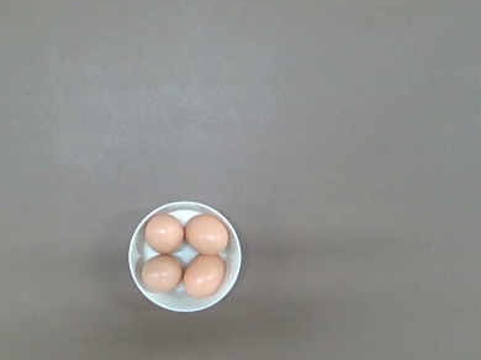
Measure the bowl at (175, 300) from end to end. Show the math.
True size ≈ 12.2 cm
Edge pixels: (128, 256), (241, 256)
Size in the image = 241 - 128 = 113 px
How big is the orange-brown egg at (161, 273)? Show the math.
True size ≈ 4.3 cm
Edge pixels: (142, 273), (181, 273)
Size in the image = 181 - 142 = 39 px
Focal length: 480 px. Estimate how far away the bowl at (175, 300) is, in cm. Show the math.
Depth = focal length · true size / size in the image = 480 · 12.2 / 113 = 51.8 cm
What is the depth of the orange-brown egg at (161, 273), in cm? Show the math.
Depth = focal length · true size / size in the image = 480 · 4.3 / 39 = 52.9 cm
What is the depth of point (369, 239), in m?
0.556
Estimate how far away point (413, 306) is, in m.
0.564
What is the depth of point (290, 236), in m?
0.555
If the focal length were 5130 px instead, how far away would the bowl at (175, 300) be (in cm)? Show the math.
Depth = focal length · true size / size in the image = 5130 · 12.2 / 113 = 553.9 cm
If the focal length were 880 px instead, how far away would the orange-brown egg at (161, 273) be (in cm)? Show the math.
Depth = focal length · true size / size in the image = 880 · 4.3 / 39 = 97.0 cm
